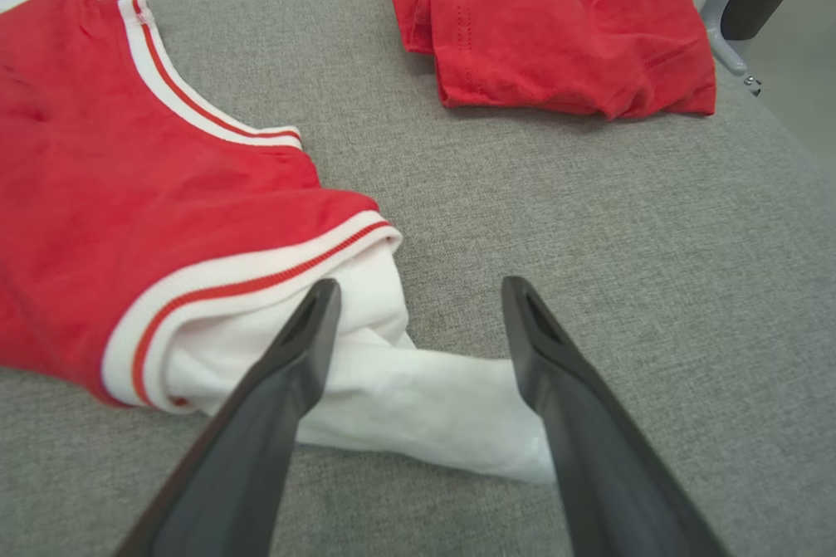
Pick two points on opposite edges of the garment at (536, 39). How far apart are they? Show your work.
Actual size ≈ 14.8 cm
Edges: (402, 39), (706, 39)
Size in pixels = 706 - 402 = 304 px
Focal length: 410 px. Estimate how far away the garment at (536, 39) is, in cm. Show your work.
Depth = focal length * actual size / size in pixels = 410 * 14.8 / 304 = 20.0 cm
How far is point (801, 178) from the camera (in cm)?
19.0
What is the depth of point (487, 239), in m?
0.161
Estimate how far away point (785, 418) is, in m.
0.133
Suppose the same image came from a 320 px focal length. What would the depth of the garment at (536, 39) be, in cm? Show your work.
Depth = focal length * actual size / size in pixels = 320 * 14.8 / 304 = 15.6 cm
